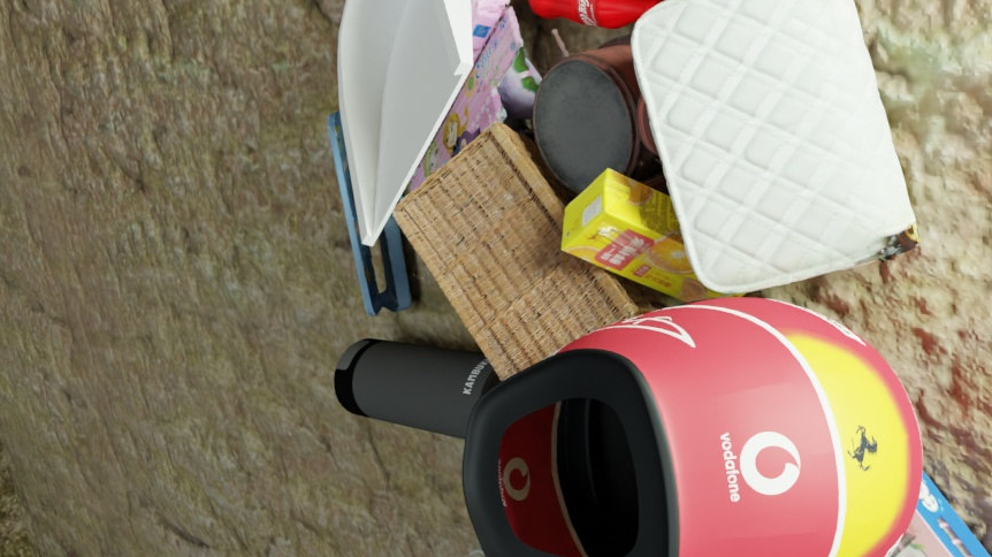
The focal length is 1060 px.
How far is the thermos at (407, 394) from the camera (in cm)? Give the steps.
Edge pixels: (341, 355), (491, 388)
Real size parallel to the image plane ≈ 14.9 cm
Size in the image = √((491 − 341)² + (388 − 355)²) = 154 px
Distance from the camera = focal length × real size ÷ size in the image = 1060 × 14.9 ÷ 154 = 102.6 cm
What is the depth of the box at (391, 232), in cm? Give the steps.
Edge pixels: (336, 111), (381, 311)
Real size parallel to the image plane ≈ 20.5 cm
Size in the image = √((381 − 336)² + (311 − 111)²) = 205 px
Distance from the camera = focal length × real size ÷ size in the image = 1060 × 20.5 ÷ 205 = 106.0 cm
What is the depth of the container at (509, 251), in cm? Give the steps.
Edge pixels: (445, 164), (579, 337)
Real size parallel to the image plane ≈ 17.0 cm
Size in the image = √((579 − 445)² + (337 − 164)²) = 219 px
Distance from the camera = focal length × real size ÷ size in the image = 1060 × 17.0 ÷ 219 = 82.3 cm
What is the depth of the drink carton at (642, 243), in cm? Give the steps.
Edge pixels: (562, 222), (725, 293)
Real size parallel to the image plane ≈ 12.3 cm
Size in the image = √((725 − 562)² + (293 − 222)²) = 178 px
Distance from the camera = focal length × real size ÷ size in the image = 1060 × 12.3 ÷ 178 = 73.2 cm
